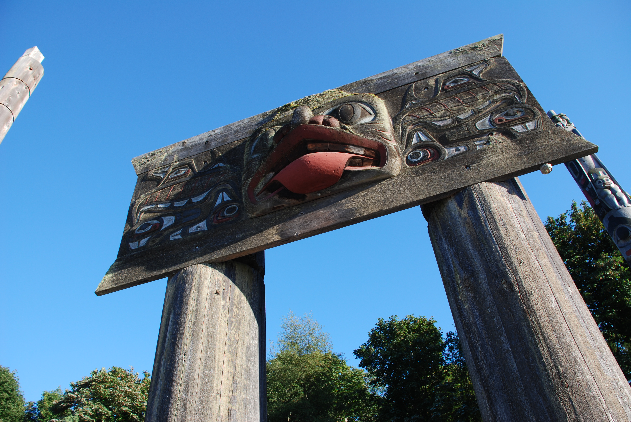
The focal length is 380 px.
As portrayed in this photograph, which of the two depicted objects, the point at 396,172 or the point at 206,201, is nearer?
the point at 396,172

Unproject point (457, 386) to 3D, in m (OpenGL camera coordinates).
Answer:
(5.52, -6.83, -14.83)

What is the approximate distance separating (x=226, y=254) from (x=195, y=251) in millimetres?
325

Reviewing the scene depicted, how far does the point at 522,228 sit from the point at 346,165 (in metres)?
1.35

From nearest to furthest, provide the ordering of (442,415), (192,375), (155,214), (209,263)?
(192,375) → (209,263) → (155,214) → (442,415)

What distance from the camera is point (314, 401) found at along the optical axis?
1825 centimetres

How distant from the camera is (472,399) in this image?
14.5 m

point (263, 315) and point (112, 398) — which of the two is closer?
point (263, 315)

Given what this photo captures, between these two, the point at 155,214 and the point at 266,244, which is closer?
the point at 266,244

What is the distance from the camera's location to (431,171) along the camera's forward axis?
290cm

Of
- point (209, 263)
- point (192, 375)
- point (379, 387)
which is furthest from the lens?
point (379, 387)

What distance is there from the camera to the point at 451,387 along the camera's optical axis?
14.6m

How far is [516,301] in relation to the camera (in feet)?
7.05

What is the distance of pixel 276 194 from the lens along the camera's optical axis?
3.24 meters

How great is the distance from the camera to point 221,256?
10.2 feet

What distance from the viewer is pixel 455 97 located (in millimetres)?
3438

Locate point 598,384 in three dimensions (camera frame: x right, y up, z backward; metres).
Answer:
(1.35, -0.83, -1.82)

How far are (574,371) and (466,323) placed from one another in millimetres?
570

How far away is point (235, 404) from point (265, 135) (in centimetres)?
235

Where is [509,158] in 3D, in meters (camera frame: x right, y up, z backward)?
(1.40, 0.38, -2.75)

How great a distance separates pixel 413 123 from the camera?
335 cm

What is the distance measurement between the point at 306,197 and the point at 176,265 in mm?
1239

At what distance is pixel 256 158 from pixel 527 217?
2315 millimetres
